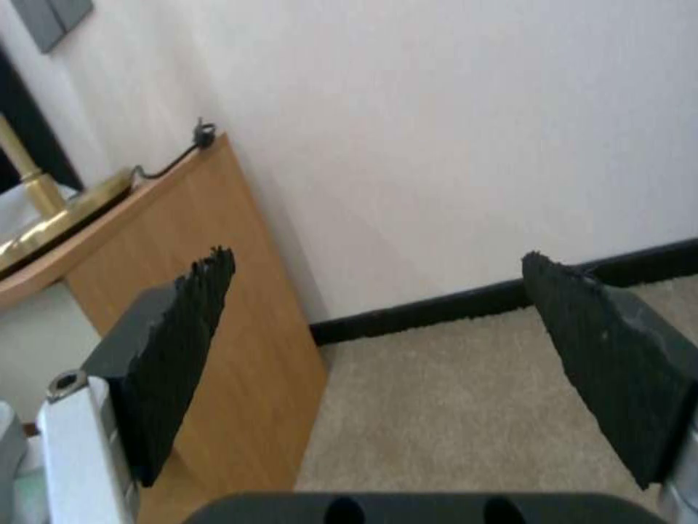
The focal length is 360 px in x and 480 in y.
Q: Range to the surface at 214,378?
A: 52.3 cm
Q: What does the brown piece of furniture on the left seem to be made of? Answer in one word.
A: wood
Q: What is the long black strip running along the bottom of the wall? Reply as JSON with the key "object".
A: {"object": "baseboard"}
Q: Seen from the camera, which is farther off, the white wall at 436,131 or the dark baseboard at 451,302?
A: the dark baseboard
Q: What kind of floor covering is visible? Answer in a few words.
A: beige carpet
